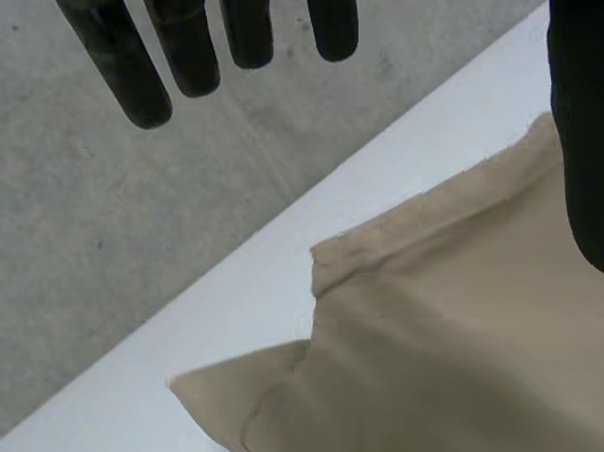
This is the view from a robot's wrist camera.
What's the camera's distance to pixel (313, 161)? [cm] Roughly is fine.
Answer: Roughly 67 centimeters from the viewpoint.
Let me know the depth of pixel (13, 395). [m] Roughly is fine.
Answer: It's roughly 0.56 meters from the lens.
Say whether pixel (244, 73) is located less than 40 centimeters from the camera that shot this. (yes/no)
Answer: No.
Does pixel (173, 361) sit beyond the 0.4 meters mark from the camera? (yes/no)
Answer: Yes.
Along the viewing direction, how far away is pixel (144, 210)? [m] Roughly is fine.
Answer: 0.59 meters.
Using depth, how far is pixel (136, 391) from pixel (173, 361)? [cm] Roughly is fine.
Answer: Somewhere around 4 centimeters.
